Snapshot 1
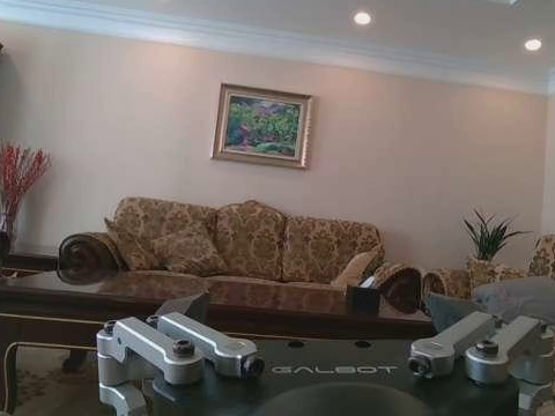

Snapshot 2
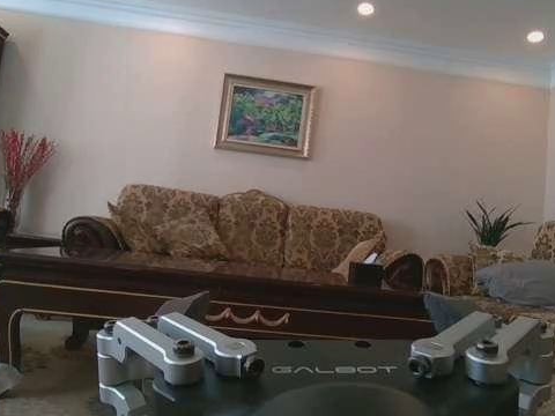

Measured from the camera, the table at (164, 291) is 1.65 meters away.
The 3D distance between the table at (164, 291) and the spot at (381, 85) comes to 2.92 meters.
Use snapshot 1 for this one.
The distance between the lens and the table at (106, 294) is 1.62 meters.
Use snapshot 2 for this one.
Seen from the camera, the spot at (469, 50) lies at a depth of 3.90 meters.
